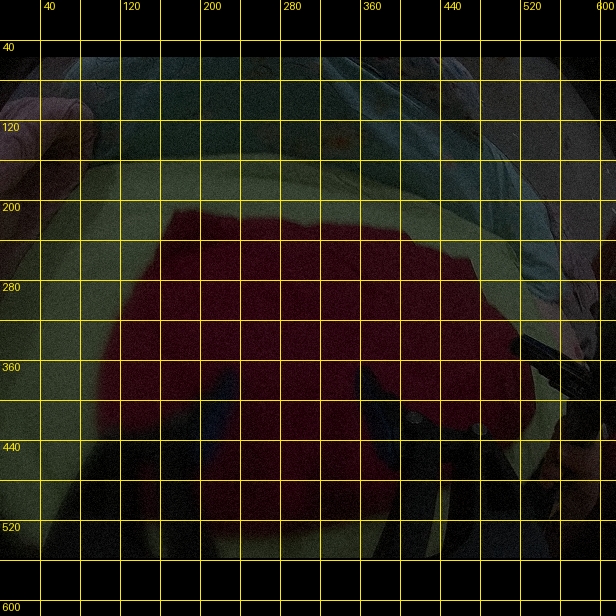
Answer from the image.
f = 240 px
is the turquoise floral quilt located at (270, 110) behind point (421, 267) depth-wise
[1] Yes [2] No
1
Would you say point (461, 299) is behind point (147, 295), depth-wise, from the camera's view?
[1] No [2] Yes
2
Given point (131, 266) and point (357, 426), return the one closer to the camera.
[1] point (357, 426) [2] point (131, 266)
1
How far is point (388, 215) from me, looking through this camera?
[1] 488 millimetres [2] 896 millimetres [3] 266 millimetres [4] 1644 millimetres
1
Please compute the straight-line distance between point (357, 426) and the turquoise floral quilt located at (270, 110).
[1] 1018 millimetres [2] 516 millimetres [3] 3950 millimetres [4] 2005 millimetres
2
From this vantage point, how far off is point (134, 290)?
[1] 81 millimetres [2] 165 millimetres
2
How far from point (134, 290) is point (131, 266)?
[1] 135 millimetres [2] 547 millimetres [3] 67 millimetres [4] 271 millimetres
1
